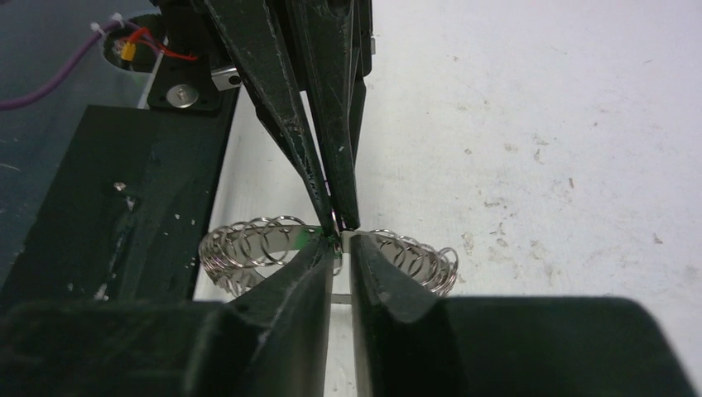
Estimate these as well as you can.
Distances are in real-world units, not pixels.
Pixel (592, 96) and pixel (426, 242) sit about 30 centimetres from each other.
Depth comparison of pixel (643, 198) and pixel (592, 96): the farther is pixel (592, 96).
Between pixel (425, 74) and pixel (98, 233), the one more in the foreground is pixel (98, 233).
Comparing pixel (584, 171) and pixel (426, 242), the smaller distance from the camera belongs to pixel (426, 242).
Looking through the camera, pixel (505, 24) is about 48 centimetres away.
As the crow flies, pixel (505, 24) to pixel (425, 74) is 16 centimetres.
